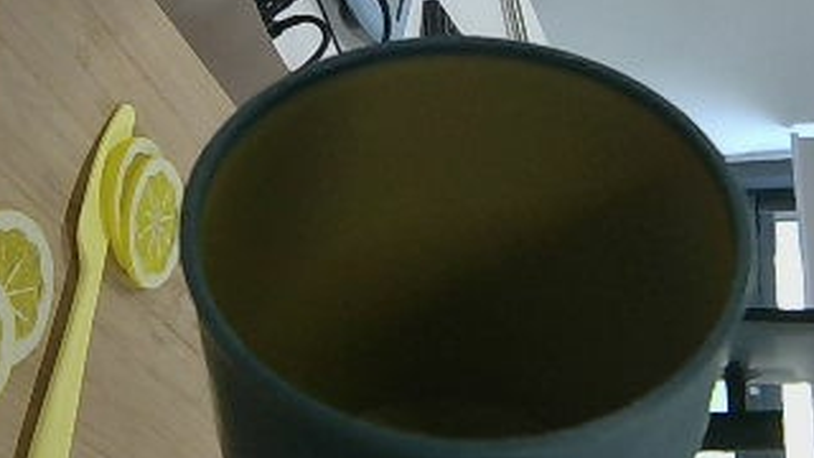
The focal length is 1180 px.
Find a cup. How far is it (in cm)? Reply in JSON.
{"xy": [466, 253], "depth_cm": 21.2}
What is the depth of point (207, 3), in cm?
63.5
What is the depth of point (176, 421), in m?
0.552
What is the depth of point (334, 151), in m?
0.200
